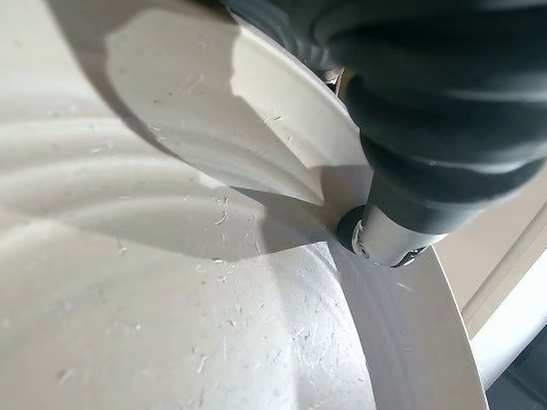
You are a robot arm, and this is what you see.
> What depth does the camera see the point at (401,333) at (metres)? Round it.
Approx. 0.12 metres.
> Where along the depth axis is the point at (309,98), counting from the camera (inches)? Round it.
Approx. 4 inches.
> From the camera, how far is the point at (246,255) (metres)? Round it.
Approx. 0.10 metres.
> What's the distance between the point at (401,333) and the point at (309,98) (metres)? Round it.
Approx. 0.09 metres.
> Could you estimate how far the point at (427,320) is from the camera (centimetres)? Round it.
Approx. 12 centimetres.
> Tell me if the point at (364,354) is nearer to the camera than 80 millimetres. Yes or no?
No.
